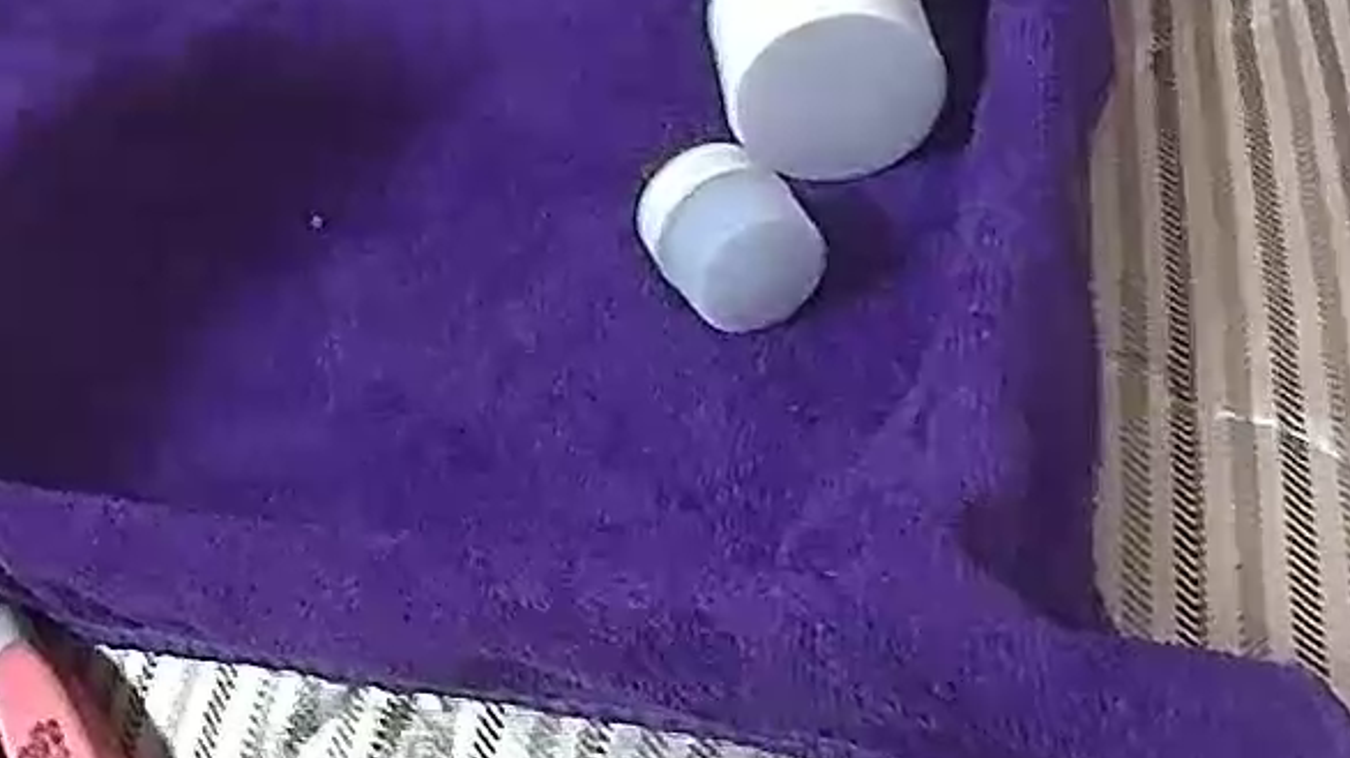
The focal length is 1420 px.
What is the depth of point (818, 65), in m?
0.217
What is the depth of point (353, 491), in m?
0.219
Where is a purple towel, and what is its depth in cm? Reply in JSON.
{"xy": [268, 332], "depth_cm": 24.4}
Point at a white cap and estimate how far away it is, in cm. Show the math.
Position in the image: (717, 217)
Edges: (667, 162), (794, 312)
Size in pixels = √((794 − 667)² + (312 − 162)²) = 197 px
Real size ≈ 3.0 cm
Distance = focal length × real size ÷ size in pixels = 1420 × 3.0 ÷ 197 = 21.6 cm
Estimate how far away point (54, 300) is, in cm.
26.3
